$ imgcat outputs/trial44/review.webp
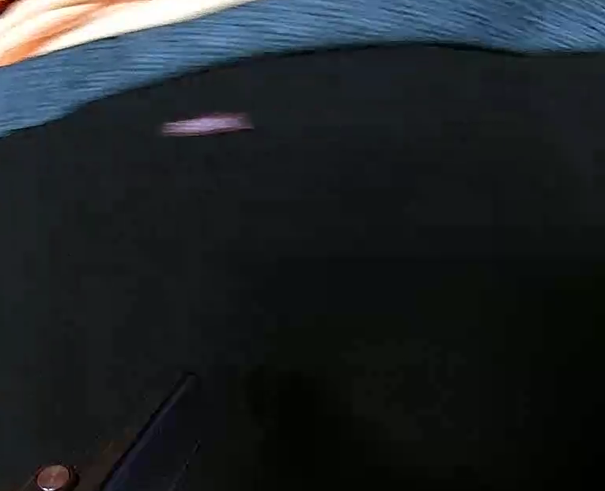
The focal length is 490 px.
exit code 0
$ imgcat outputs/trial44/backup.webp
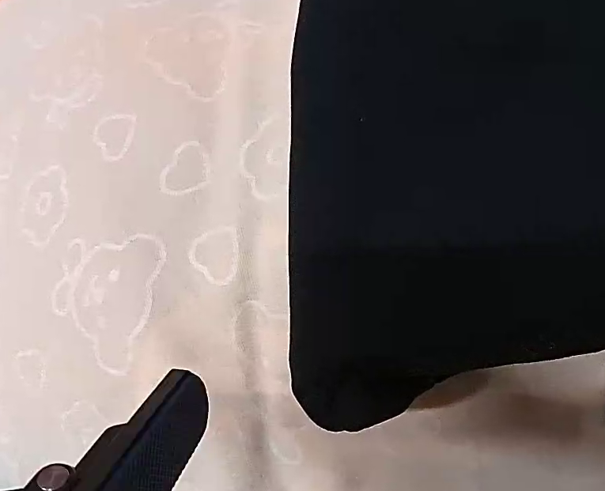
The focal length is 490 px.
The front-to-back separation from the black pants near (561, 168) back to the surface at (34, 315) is 0.162 m.
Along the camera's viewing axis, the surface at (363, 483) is 0.242 m out.
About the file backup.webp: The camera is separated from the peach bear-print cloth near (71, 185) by 0.305 m.
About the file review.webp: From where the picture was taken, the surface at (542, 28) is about 0.174 m away.
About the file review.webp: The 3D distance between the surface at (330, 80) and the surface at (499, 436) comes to 0.144 m.
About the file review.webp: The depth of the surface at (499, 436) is 0.141 m.
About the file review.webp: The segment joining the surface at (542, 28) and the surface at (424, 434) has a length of 0.168 m.
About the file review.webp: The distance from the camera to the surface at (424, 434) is 0.146 m.
